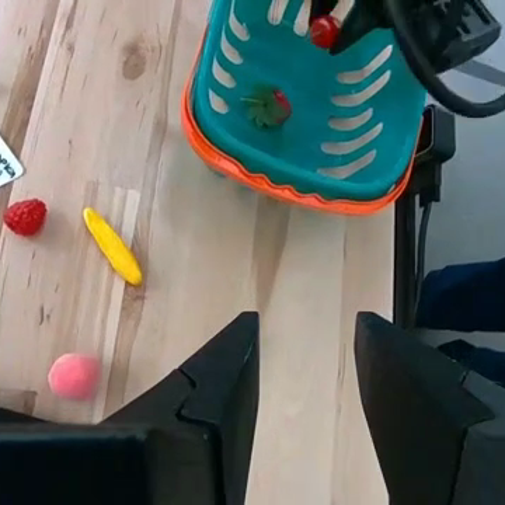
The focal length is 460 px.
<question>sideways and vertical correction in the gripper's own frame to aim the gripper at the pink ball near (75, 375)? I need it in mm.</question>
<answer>140 millimetres left, then 118 millimetres down</answer>
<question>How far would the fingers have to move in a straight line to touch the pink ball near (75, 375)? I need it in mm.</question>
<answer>240 millimetres</answer>
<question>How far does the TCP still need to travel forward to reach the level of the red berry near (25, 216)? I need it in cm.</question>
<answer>20.2 centimetres</answer>
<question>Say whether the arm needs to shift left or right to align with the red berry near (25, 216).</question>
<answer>left</answer>
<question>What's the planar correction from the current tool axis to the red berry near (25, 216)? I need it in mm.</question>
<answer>180 millimetres left, then 24 millimetres down</answer>
